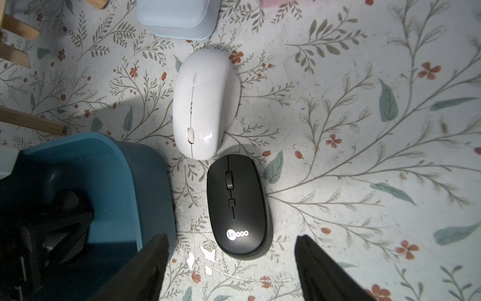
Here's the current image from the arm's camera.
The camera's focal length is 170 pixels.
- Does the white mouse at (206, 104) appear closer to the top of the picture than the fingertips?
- Yes
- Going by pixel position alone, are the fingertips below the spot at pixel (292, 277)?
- No
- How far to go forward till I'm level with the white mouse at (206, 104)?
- 100 millimetres
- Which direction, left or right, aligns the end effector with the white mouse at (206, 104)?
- Left
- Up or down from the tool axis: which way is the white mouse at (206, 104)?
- Up
